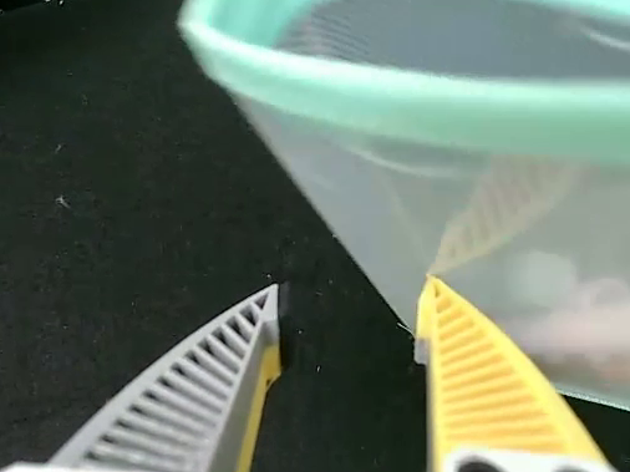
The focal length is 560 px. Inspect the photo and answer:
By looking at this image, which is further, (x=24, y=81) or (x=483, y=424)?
(x=24, y=81)

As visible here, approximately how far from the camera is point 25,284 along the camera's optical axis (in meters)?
0.285

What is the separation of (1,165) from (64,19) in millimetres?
132

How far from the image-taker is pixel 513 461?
7.5 centimetres

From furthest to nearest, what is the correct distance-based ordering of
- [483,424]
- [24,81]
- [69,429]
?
[24,81] → [69,429] → [483,424]

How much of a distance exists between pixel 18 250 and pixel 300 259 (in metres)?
0.147

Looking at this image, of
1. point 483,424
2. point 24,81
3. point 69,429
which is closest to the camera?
point 483,424

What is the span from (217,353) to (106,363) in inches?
6.97

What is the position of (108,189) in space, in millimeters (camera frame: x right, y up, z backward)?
(-115, 26, -315)

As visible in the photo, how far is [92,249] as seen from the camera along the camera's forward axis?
0.969ft

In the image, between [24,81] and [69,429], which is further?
[24,81]

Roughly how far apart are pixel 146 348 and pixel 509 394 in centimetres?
20.8

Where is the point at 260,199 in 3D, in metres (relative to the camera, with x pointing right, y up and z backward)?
(-0.030, 0.020, -0.310)

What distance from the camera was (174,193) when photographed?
12.34 inches

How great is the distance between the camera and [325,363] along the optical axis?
26.1cm

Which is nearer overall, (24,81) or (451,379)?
(451,379)

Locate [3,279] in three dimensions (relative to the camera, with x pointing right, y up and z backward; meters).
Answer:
(-0.156, -0.022, -0.287)

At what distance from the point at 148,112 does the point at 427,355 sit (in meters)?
0.285

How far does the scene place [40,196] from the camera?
31.4cm

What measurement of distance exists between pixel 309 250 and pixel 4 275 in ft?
0.505

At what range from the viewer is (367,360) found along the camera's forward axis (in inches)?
10.27

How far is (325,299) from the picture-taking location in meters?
0.277

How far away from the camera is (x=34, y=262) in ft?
0.958
